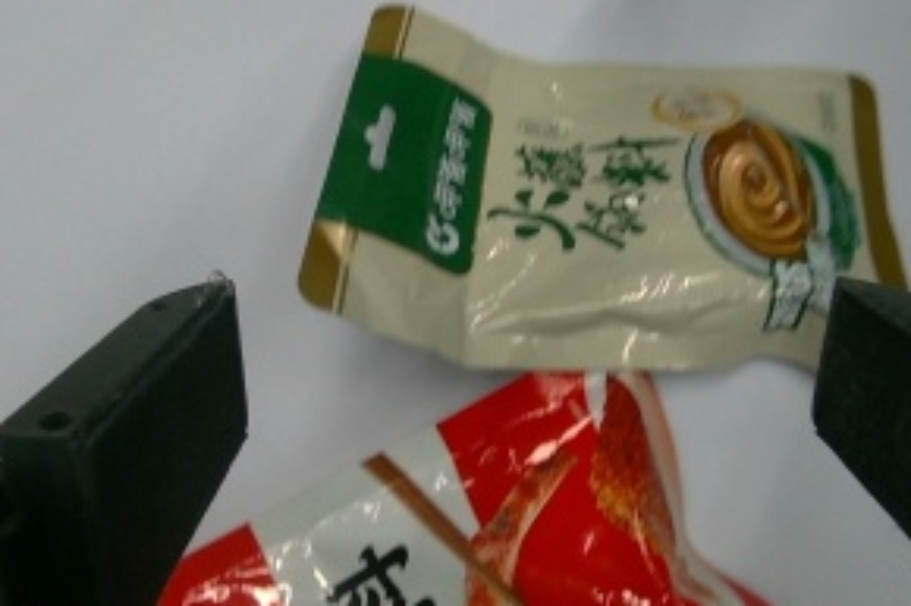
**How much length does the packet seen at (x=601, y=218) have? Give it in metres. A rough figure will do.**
Maybe 0.17 m.

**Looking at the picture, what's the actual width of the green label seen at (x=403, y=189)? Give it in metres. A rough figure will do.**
Best guess: 0.05 m.

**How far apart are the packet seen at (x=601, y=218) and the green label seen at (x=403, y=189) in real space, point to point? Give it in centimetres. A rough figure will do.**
Estimated: 6 cm.

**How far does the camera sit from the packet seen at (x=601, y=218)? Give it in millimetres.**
Approximately 212 mm.

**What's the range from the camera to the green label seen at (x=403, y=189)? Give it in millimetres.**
Roughly 204 mm from the viewpoint.

